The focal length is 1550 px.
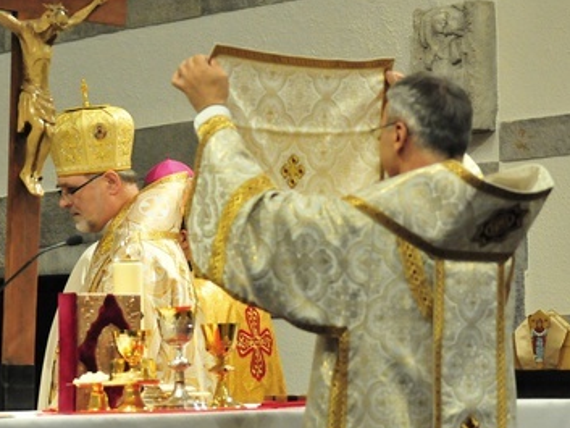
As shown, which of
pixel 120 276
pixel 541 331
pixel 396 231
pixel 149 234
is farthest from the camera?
pixel 541 331

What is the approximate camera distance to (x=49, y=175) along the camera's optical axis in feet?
29.6

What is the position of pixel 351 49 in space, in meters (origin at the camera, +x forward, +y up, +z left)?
(7.78, 0.82, -0.33)

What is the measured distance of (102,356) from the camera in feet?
12.1

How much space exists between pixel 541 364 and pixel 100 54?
3479 mm

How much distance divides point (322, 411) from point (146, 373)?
0.59 meters

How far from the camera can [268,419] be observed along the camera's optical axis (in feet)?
11.9

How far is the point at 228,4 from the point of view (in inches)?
327

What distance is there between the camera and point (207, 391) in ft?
13.8

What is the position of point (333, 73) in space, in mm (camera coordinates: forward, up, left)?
(3879, 348, -120)

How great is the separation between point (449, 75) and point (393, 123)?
405cm

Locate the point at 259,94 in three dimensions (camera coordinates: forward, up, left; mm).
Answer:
(3730, 285, 62)

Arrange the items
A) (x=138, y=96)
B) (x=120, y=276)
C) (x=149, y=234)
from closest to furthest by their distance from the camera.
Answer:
(x=120, y=276) → (x=149, y=234) → (x=138, y=96)

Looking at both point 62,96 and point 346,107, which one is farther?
point 62,96

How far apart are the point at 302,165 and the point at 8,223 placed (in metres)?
0.95

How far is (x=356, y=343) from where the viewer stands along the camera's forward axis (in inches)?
125

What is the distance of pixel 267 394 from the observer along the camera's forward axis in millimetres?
5170

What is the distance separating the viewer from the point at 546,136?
7.00 metres

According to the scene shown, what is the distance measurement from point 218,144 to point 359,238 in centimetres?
37

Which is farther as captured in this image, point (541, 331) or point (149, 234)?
point (541, 331)

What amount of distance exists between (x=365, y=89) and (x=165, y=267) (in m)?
0.83

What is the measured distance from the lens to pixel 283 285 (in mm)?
3140
